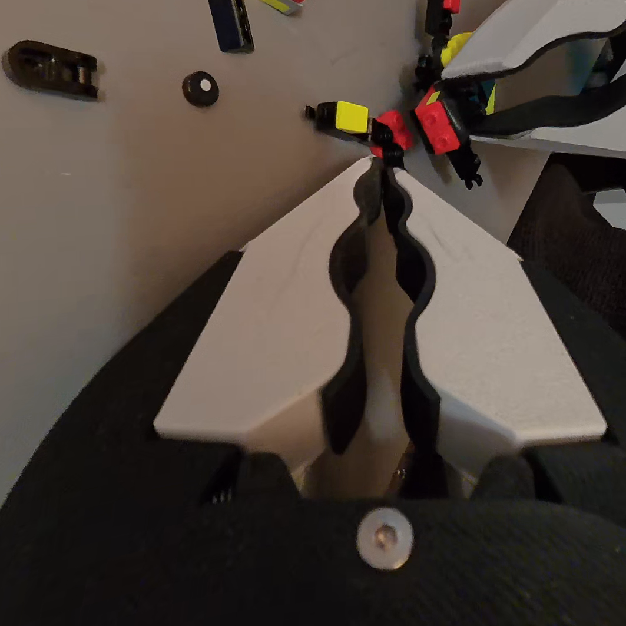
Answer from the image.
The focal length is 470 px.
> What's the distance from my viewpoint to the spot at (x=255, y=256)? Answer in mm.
The spot at (x=255, y=256) has a depth from the camera of 98 mm.
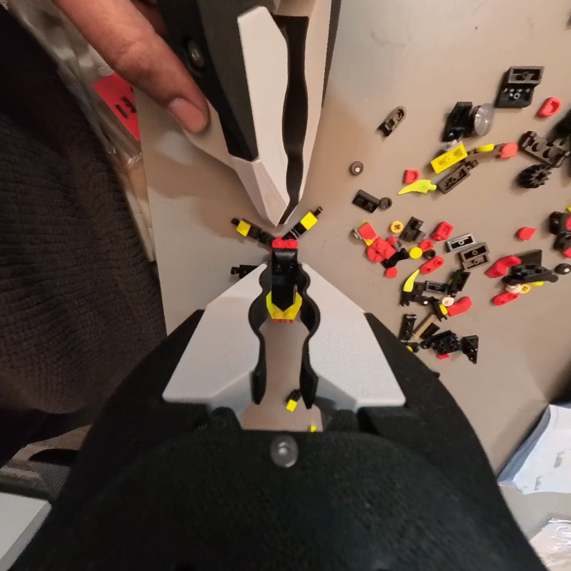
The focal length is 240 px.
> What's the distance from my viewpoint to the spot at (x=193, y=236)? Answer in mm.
The spot at (x=193, y=236) has a depth from the camera of 186 mm.
